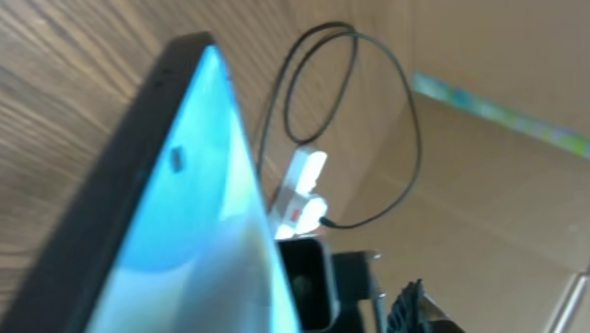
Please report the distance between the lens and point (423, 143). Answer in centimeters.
~97.5 cm
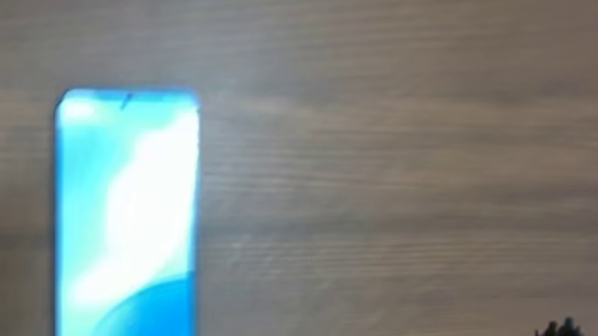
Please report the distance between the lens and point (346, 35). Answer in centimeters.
~35.9 cm
